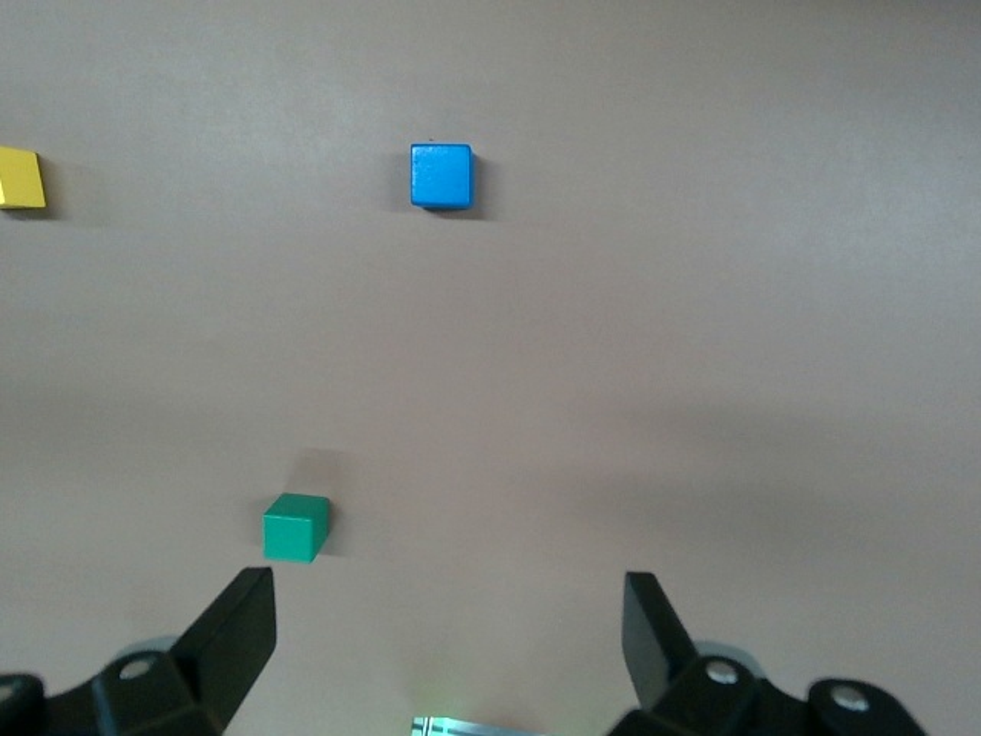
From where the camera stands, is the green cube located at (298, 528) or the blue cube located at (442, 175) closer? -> blue cube
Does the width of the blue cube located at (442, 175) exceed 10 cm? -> No
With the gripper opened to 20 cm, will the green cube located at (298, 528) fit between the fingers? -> Yes
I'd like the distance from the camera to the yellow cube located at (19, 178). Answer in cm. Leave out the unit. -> 53.0
